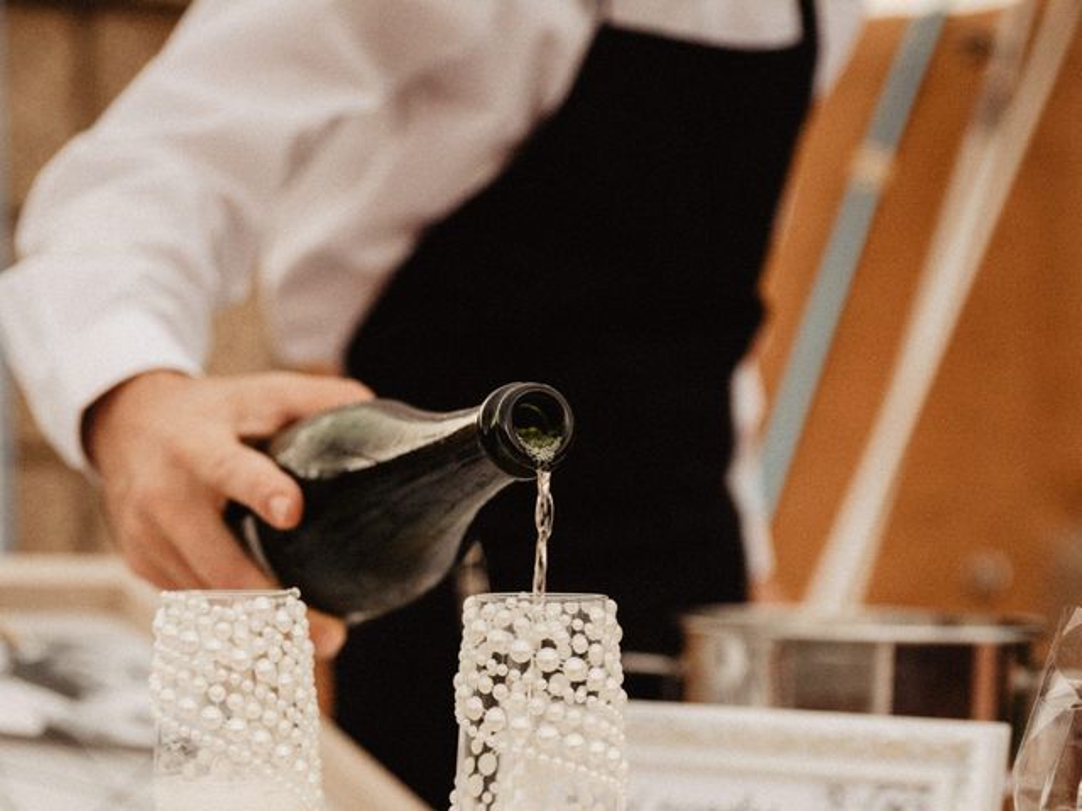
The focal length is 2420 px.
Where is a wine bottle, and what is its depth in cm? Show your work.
Location: (398, 492)
Endpoints: (262, 563), (567, 404)
Span in pixels = sqrt((567 - 262)^2 + (563 - 404)^2) = 344 px
Actual span: about 11.0 cm
Depth = focal length * actual span / span in pixels = 2420 * 11.0 / 344 = 77.4 cm
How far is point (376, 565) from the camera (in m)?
0.793
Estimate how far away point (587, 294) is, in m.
1.076
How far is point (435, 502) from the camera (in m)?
0.744
